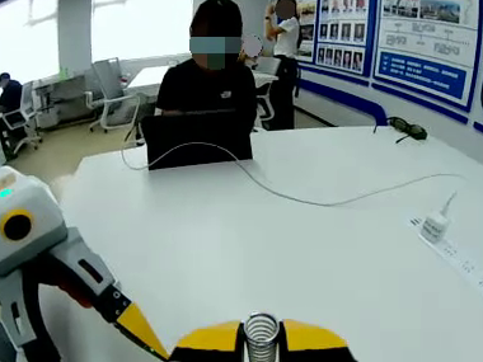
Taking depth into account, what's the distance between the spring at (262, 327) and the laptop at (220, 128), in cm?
That's roughly 46.3 centimetres.

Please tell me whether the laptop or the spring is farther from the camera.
Looks like the laptop.

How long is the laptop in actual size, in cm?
Approximately 21.5 centimetres.

